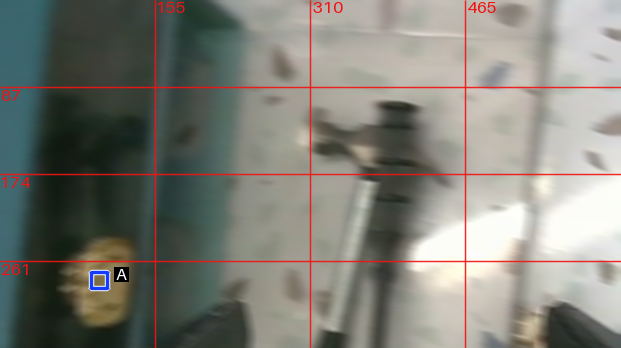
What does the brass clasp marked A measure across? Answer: approx. 2.9 centimetres
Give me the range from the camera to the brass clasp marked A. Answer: approx. 28.5 centimetres
